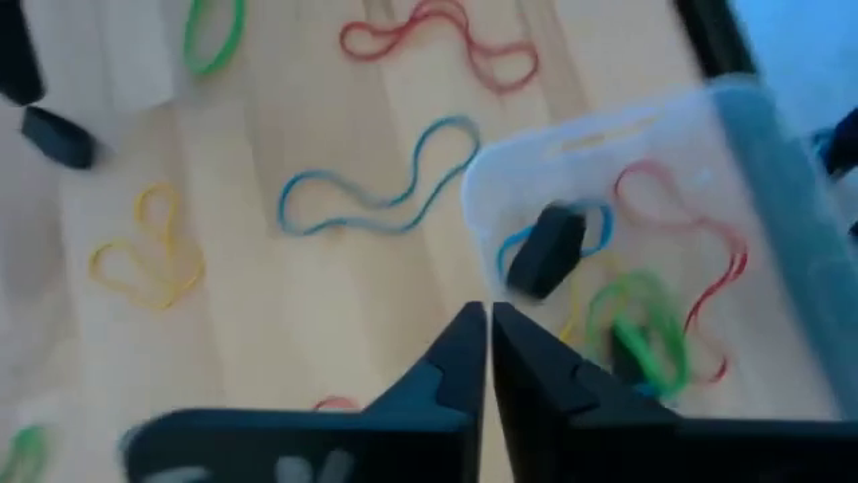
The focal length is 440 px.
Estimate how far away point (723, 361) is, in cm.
23.1
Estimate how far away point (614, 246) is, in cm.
24.3
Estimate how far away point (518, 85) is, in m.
0.27
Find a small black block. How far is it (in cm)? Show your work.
Location: (546, 259)
Endpoints: (525, 295), (574, 213)
Size in pixels = sqrt((574 - 525)^2 + (295 - 213)^2) = 96 px
Actual size ≈ 4.9 cm
Distance = focal length * actual size / size in pixels = 440 * 4.9 / 96 = 22.5 cm
